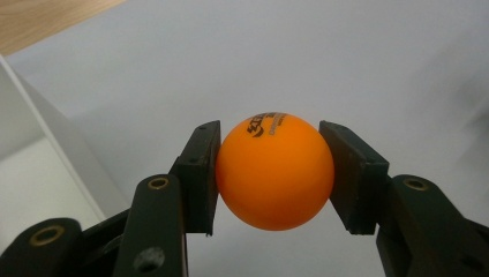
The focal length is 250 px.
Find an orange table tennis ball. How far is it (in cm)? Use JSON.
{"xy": [276, 169], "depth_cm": 7.6}
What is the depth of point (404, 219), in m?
0.062
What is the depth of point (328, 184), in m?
0.083
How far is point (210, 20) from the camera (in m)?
0.296
